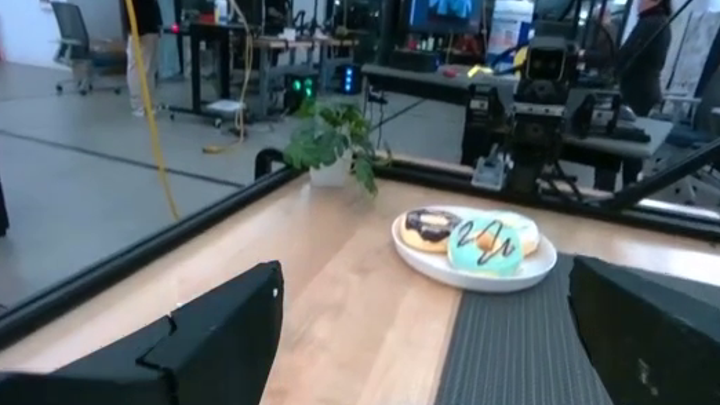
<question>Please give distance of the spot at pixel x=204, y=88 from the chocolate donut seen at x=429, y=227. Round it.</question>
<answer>451 centimeters.</answer>
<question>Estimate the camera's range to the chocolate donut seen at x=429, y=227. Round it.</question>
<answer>53 centimeters.</answer>
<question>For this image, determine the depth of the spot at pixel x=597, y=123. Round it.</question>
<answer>55 centimeters.</answer>
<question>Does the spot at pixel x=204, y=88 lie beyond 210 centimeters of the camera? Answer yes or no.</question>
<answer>Yes.</answer>
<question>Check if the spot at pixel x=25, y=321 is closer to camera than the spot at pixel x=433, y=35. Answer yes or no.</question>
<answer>Yes.</answer>
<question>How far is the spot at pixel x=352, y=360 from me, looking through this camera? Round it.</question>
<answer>37 centimeters.</answer>
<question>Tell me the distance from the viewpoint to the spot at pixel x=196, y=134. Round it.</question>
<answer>395 centimeters.</answer>
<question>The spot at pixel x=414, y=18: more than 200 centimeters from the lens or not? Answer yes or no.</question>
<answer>No.</answer>
